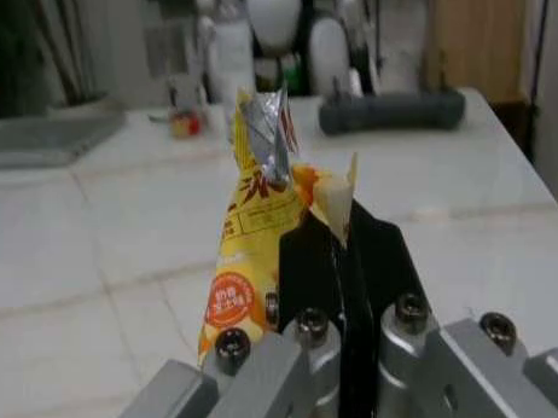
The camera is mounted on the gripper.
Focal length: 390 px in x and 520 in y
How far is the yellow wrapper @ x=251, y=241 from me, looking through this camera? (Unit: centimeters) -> about 13.1 centimeters
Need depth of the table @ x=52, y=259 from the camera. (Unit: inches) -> about 16.8 inches
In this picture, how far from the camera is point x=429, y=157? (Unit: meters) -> about 0.499 meters
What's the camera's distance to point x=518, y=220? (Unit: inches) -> about 14.5 inches
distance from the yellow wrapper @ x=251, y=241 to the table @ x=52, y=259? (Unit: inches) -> about 14.9 inches
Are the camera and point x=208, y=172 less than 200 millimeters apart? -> no
